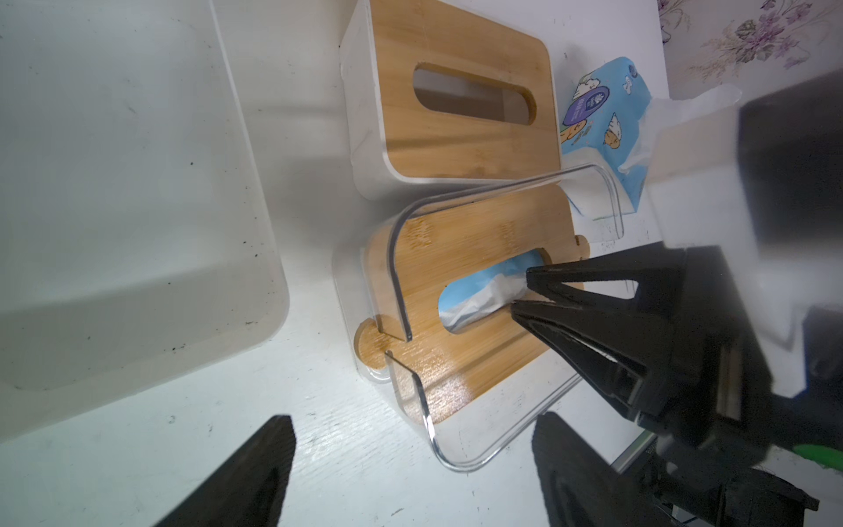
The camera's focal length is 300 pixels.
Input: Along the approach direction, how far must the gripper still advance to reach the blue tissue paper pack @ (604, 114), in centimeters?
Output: 27
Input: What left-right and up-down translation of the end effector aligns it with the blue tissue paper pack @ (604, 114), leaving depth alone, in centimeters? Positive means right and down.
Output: +19, -8
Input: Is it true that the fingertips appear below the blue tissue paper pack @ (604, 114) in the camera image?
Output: yes
